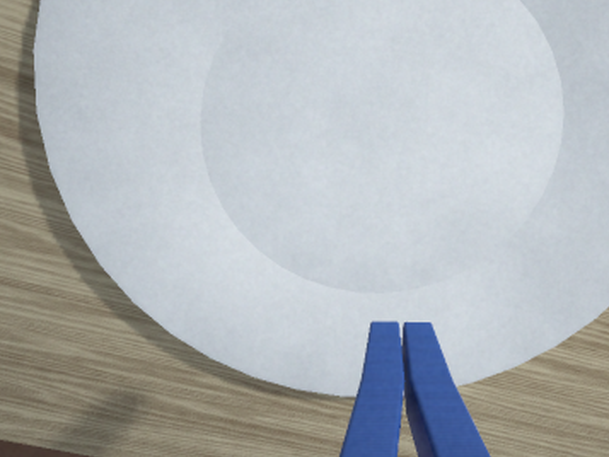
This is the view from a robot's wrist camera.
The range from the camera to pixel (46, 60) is 17.5 centimetres.
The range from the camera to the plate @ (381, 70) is 18.0 centimetres.
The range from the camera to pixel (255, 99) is 19.0 centimetres.
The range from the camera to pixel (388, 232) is 21.5 centimetres.
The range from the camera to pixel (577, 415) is 27.0 centimetres.
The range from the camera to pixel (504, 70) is 17.6 centimetres.
